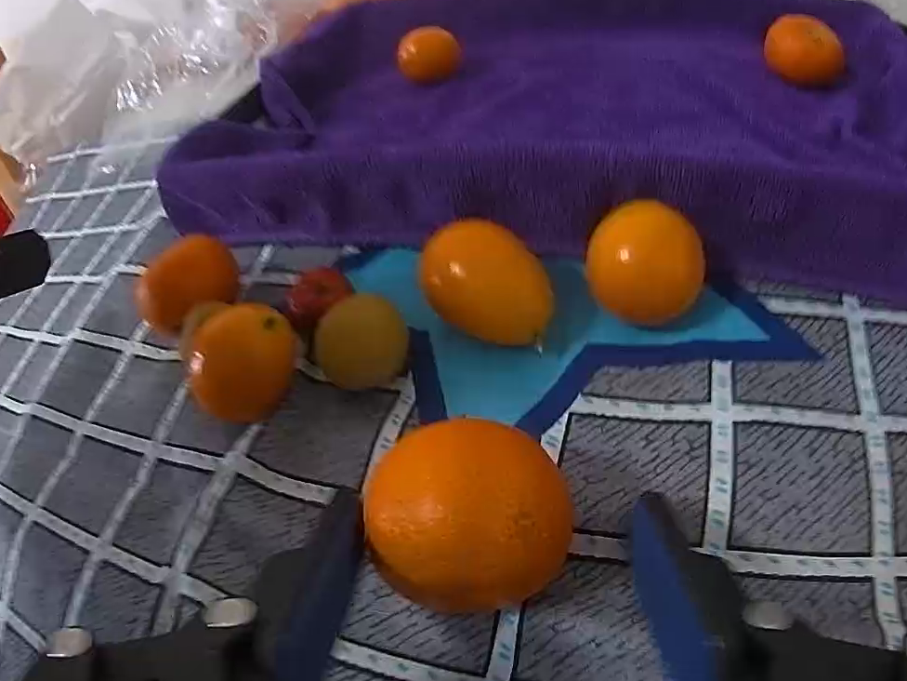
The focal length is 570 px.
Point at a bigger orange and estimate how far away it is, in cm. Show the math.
Location: (466, 502)
Endpoints: (364, 514), (572, 514)
Span in pixels = 572 - 364 = 208 px
Physical span ≈ 3.9 cm
Depth = focal length * physical span / span in pixels = 570 * 3.9 / 208 = 10.7 cm
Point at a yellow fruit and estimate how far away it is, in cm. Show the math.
Location: (481, 280)
Endpoints: (423, 249), (552, 314)
Span in pixels = sqrt((552 - 423)^2 + (314 - 249)^2) = 144 px
Physical span ≈ 4.0 cm
Depth = focal length * physical span / span in pixels = 570 * 4.0 / 144 = 15.8 cm
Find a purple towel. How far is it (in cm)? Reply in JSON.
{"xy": [589, 95], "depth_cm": 24.2}
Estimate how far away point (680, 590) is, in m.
0.08
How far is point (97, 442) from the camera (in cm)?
16.4
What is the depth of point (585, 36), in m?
0.29
